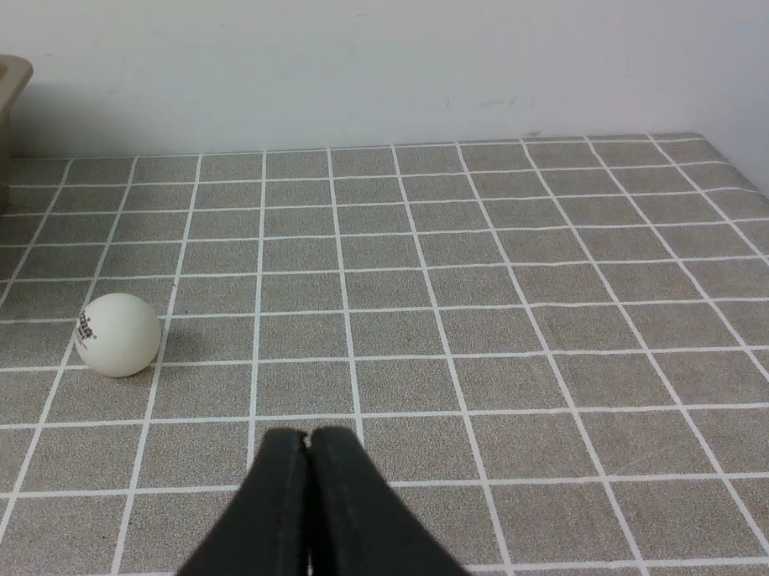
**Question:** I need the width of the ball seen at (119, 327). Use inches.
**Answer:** It measures about 1.6 in.

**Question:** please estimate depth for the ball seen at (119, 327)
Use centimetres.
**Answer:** About 36.0 cm.

